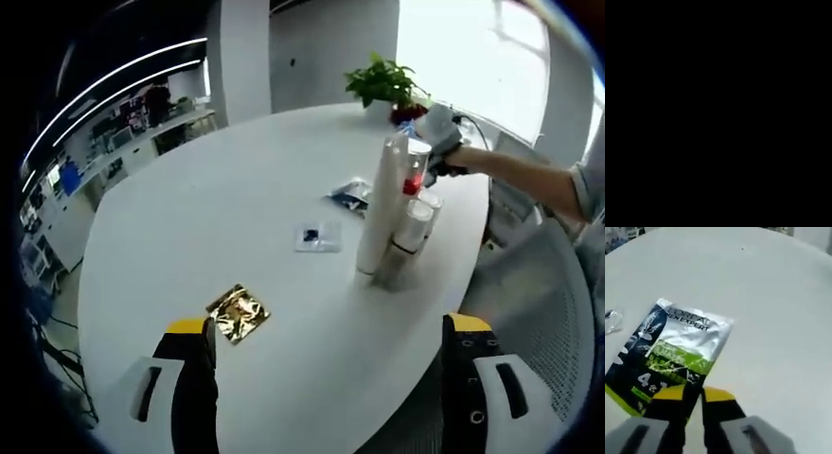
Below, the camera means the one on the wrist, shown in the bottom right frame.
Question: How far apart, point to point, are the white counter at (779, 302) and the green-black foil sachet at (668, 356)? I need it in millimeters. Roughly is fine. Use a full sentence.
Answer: The straight-line distance between the white counter at (779, 302) and the green-black foil sachet at (668, 356) is 186 millimetres.

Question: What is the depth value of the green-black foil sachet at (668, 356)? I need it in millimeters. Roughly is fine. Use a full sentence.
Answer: The distance between the lens and the green-black foil sachet at (668, 356) is 141 millimetres.

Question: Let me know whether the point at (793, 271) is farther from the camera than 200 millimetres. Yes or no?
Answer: Yes

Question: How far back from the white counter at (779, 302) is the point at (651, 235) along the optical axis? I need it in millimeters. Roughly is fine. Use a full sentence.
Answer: Along the viewing axis, the point at (651, 235) lies beyond the white counter at (779, 302) by 296 millimetres.

